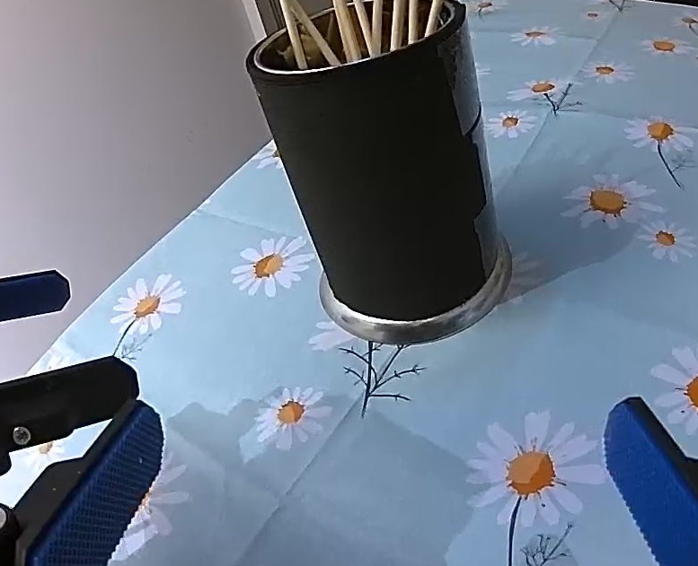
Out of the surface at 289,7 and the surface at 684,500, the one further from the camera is the surface at 289,7.
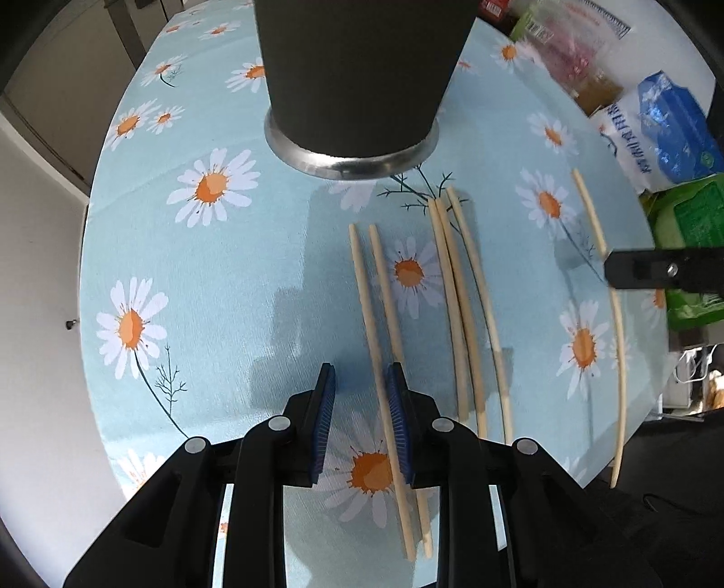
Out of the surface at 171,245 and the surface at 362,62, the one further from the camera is the surface at 171,245.
